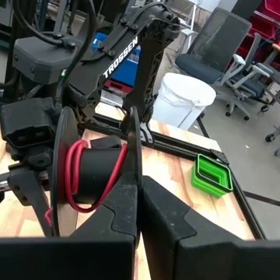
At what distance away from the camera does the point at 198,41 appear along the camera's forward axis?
3.096 metres

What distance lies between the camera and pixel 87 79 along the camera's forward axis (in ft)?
1.264

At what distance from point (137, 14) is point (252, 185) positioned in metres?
2.383

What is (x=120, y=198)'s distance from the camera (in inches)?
3.13

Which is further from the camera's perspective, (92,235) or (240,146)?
(240,146)

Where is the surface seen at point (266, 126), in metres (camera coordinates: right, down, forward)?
(1.840, -0.200, 3.894)

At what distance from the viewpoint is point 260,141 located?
338.5 centimetres

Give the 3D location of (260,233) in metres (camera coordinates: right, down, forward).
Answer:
(0.316, 0.247, 0.699)

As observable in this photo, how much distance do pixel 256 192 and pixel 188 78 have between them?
1.237 meters

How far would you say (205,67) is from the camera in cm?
294.4

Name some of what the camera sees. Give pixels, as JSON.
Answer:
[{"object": "small black spool", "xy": [93, 175]}]

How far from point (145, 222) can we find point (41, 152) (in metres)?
0.209

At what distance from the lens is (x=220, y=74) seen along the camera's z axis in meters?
2.922

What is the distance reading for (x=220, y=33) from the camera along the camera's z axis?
9.723 feet

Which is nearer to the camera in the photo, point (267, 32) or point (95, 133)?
point (95, 133)

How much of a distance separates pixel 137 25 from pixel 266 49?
4.098m

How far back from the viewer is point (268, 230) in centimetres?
207.0

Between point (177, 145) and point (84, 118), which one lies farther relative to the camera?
point (177, 145)
